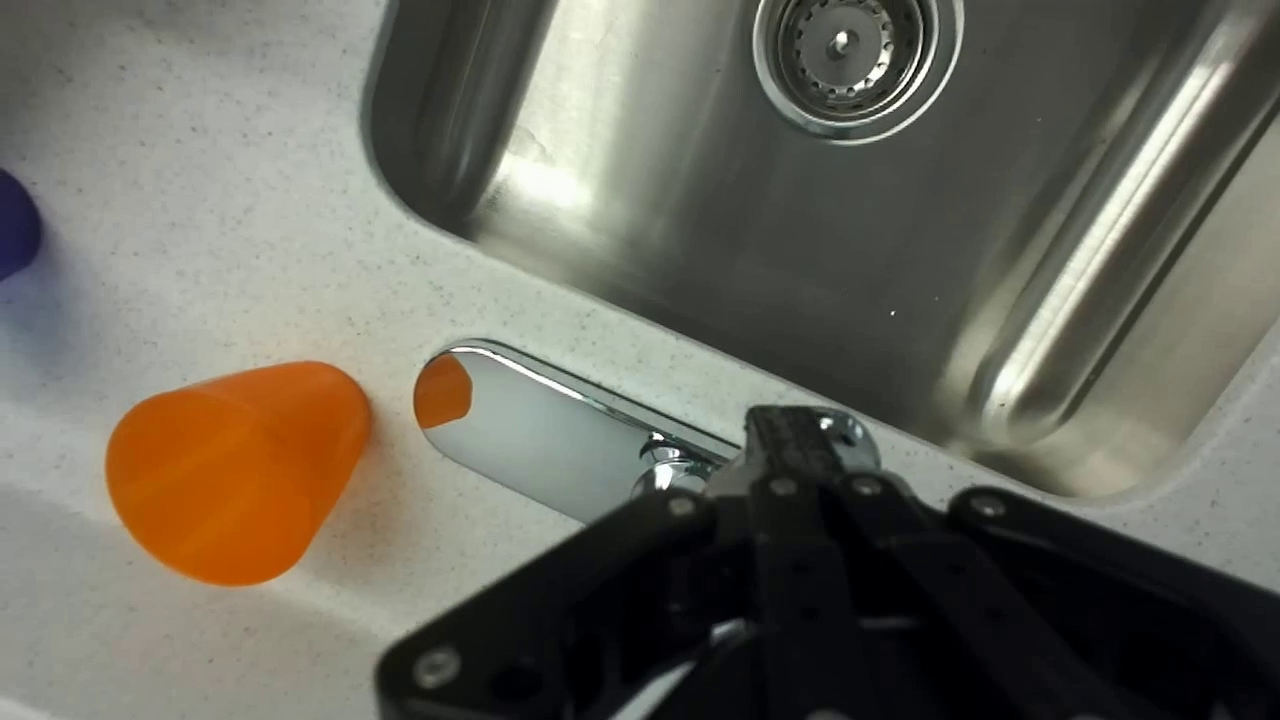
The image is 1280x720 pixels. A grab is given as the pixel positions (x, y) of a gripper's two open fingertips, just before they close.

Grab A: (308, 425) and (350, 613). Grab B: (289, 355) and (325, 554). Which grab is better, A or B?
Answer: B

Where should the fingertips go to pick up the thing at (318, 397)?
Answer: [[170, 374], [324, 549]]

